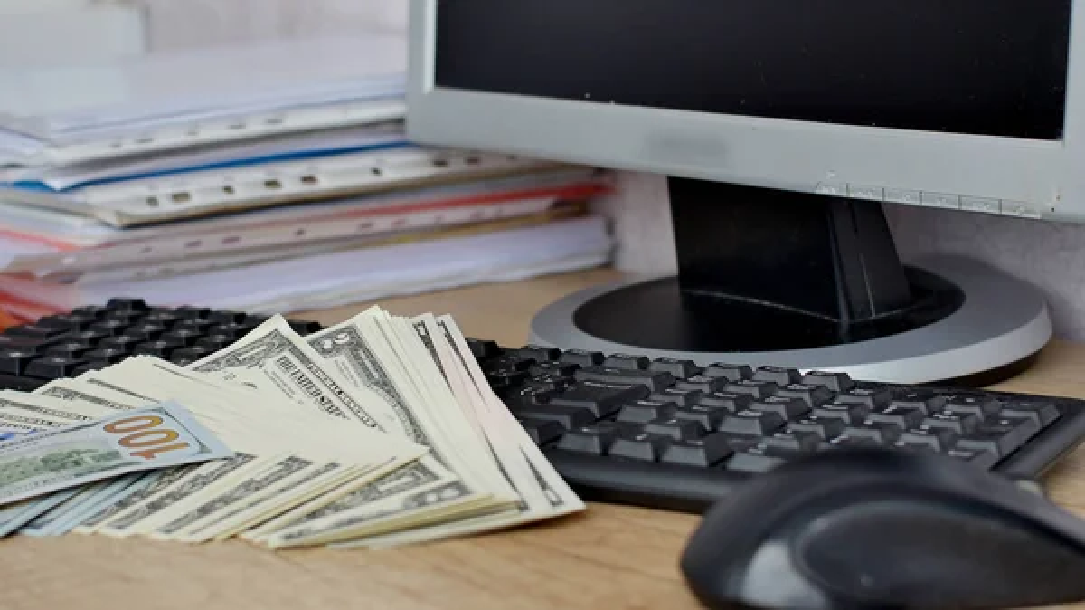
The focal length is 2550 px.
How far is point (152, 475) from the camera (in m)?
0.897
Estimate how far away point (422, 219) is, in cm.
131.5
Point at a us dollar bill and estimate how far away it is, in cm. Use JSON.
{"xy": [362, 496], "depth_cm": 85.6}
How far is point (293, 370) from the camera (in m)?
0.984
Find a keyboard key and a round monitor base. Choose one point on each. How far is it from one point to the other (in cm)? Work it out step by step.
Keyboard key: pixel (624, 377), depth ≈ 94.6 cm
Round monitor base: pixel (896, 355), depth ≈ 100.7 cm
Gap across the image ≈ 10.9 cm
Depth gap = 100.7 - 94.6 = 6.1 cm
Distance = √(gap across the image² + depth gap²) = √(10.9² + 6.1²) = 12.5 cm
